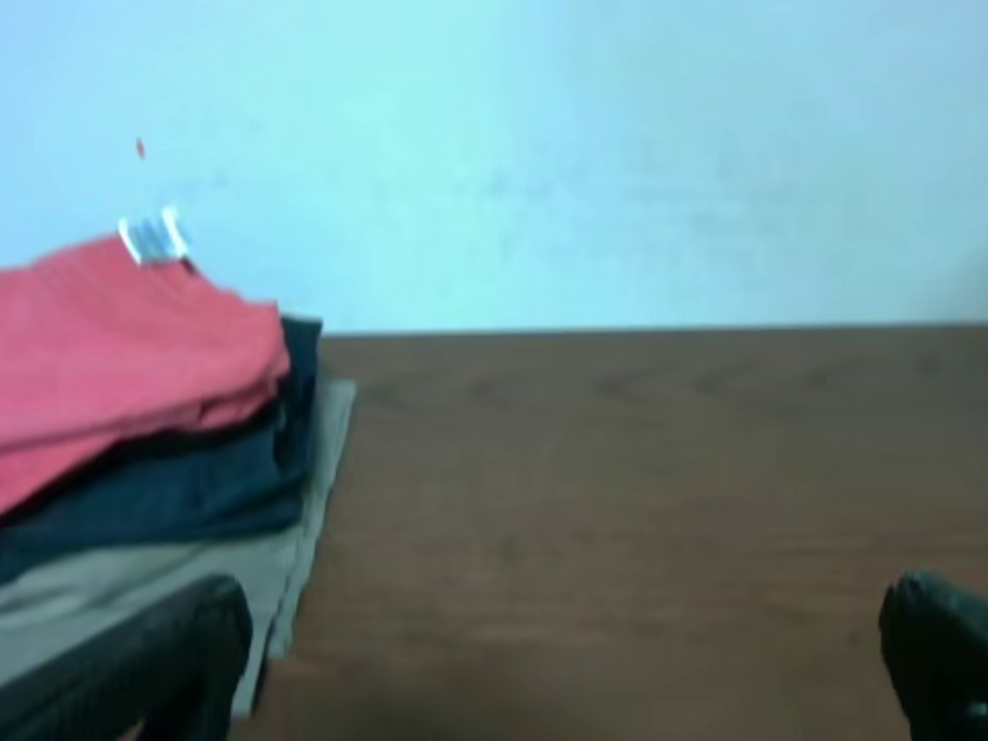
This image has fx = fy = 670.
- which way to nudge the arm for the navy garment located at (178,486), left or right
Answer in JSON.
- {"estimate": "left"}
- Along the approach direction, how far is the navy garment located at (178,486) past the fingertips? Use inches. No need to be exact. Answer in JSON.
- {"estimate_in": 8}
